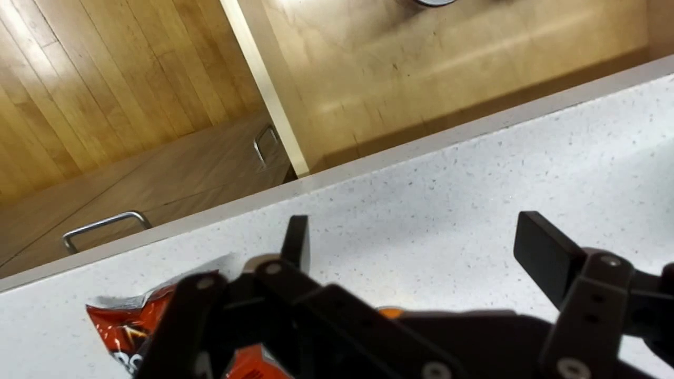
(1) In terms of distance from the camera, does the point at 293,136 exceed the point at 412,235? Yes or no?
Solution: Yes.
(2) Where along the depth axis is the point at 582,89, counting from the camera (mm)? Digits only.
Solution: 273
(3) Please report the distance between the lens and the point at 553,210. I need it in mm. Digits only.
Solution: 283
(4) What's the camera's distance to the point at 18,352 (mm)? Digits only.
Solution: 343
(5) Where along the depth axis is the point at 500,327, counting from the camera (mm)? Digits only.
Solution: 93
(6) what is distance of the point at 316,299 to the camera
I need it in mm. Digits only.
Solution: 94
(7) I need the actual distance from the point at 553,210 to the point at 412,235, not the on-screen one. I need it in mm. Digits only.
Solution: 104
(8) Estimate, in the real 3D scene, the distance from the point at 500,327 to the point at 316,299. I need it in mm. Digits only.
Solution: 45
